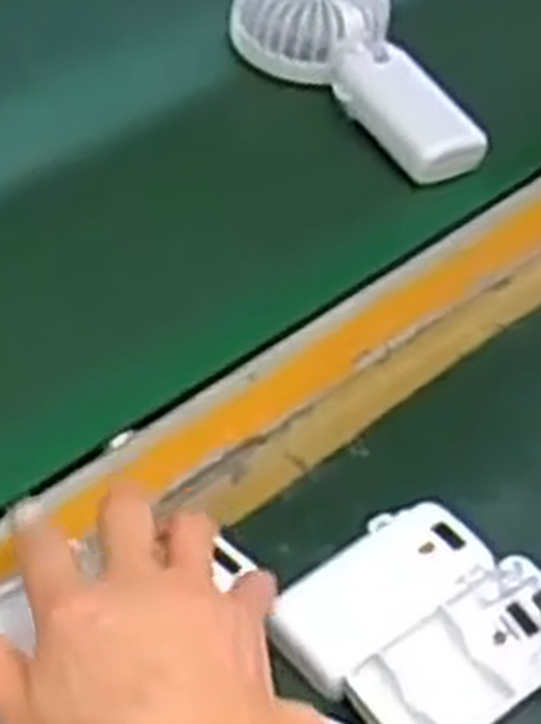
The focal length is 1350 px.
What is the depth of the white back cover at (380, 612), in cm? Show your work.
Edges: (291, 664), (458, 518)
True size: about 8.5 cm
Size in pixels = sqrt((458 - 291)^2 + (664 - 518)^2) = 222 px
Distance = focal length * true size / size in pixels = 1350 * 8.5 / 222 = 51.7 cm
